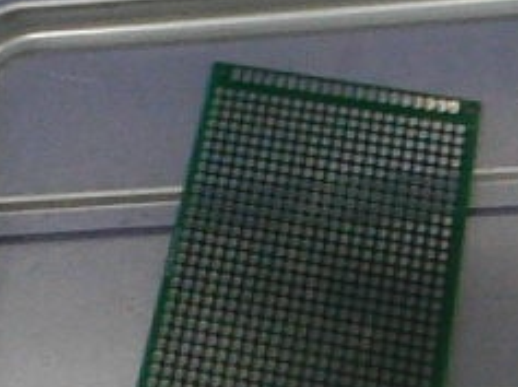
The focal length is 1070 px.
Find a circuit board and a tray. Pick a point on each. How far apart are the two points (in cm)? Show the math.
Circuit board: at (315, 272), depth ≈ 22.4 cm
Tray: at (12, 55), depth ≈ 25.2 cm
Gap in the image plane ≈ 8.3 cm
Depth gap = 25.2 − 22.4 = 2.8 cm
Total distance = √(gap in the image plane² + depth gap²) = √(8.3² + 2.8²) = 8.8 cm
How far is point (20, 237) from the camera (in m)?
0.235
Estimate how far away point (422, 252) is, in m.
0.223
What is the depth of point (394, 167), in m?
0.231
